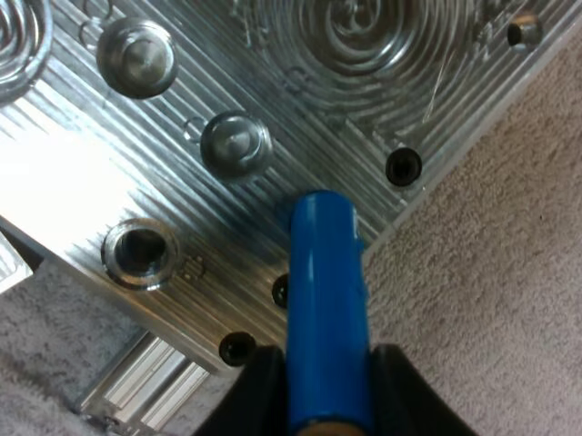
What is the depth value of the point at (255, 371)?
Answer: That's 93 mm.
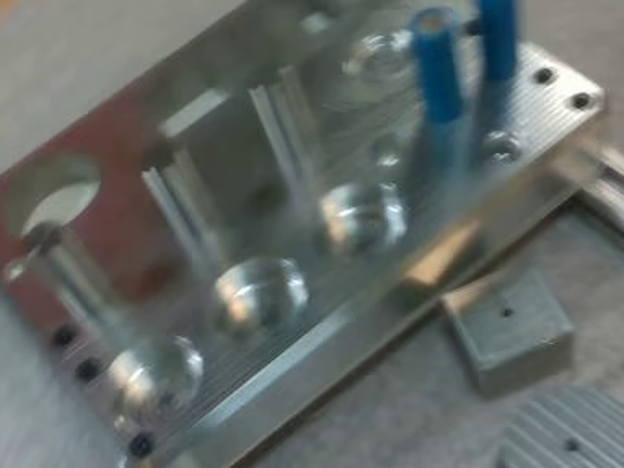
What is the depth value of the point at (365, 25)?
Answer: That's 473 mm.
